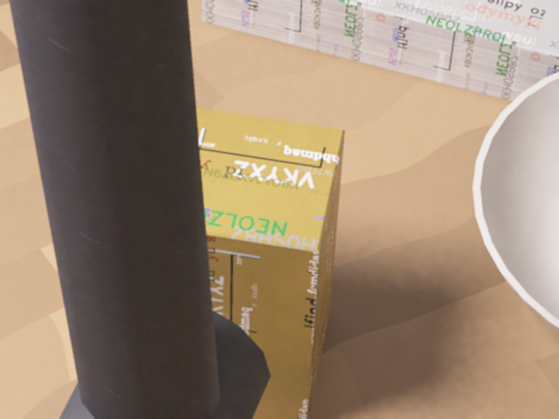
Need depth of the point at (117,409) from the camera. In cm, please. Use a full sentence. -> The distance between the lens and the point at (117,409) is 59.9 cm.
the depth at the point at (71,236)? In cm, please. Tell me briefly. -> The depth of the point at (71,236) is 53.9 cm.
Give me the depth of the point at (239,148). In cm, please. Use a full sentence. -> Relative to the camera, the point at (239,148) sits at a depth of 70.4 cm.
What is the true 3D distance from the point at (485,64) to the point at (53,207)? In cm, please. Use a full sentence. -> The distance of the point at (485,64) from the point at (53,207) is about 38.1 cm.
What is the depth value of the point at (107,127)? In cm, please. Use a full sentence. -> The distance from the camera to the point at (107,127) comes out to 49.6 cm.
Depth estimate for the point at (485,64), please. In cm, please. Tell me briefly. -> The depth of the point at (485,64) is 87.4 cm.
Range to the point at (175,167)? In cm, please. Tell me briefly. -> The point at (175,167) is at a depth of 52.0 cm.
